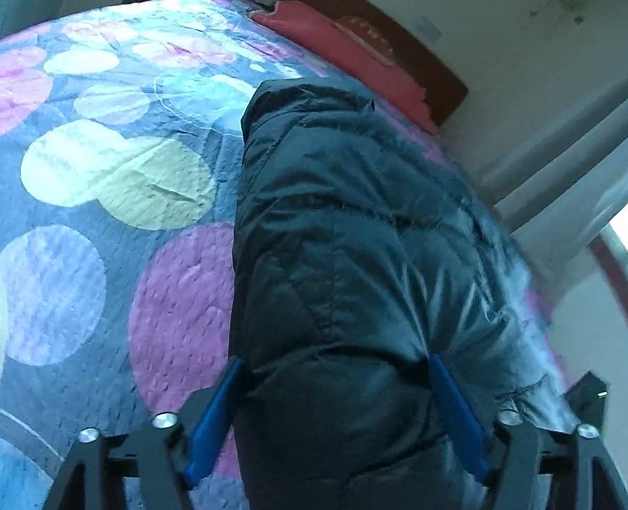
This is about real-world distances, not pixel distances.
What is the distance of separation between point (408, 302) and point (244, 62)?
1.623 feet

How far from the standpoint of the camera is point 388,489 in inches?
2.94

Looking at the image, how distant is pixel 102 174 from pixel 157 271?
0.277 ft

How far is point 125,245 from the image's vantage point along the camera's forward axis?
0.144 metres

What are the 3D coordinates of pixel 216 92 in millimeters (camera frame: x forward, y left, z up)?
(304, 120, 199)

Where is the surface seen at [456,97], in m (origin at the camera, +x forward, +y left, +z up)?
(1.429, -0.824, 0.975)

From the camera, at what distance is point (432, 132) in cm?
128.3

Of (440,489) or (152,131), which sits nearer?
(440,489)

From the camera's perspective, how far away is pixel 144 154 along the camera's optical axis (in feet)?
0.617

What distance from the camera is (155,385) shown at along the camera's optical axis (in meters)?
0.111

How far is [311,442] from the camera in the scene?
0.086 meters

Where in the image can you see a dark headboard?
(386, 29)

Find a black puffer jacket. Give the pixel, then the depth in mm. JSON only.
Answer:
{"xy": [358, 260], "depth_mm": 121}

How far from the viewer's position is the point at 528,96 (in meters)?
0.916

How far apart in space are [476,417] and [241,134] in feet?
0.978

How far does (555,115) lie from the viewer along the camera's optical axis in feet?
2.449

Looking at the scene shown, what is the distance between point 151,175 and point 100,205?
0.160 ft

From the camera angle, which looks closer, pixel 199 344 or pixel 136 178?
pixel 199 344

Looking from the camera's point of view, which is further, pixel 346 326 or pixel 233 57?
pixel 233 57
